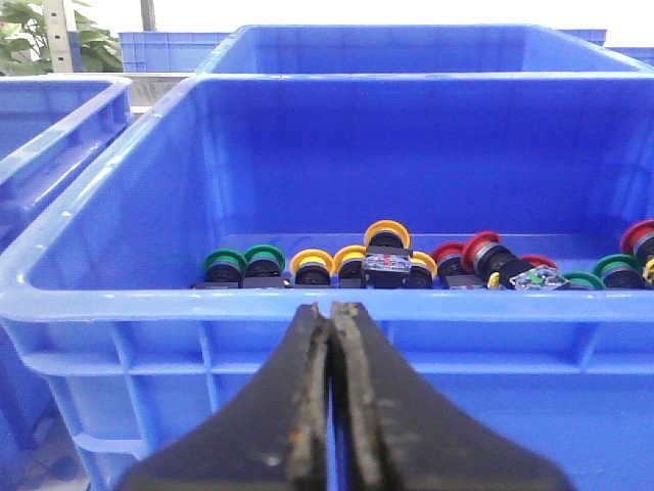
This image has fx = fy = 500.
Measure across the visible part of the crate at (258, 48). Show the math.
Physical span ≈ 42.8 cm
Edge pixels: (215, 50), (599, 48)
Span in the image = √((599 - 215)² + (50 - 48)²) = 384 px
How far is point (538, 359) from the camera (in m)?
0.183
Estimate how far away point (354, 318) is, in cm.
11.7
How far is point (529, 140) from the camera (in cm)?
45.9
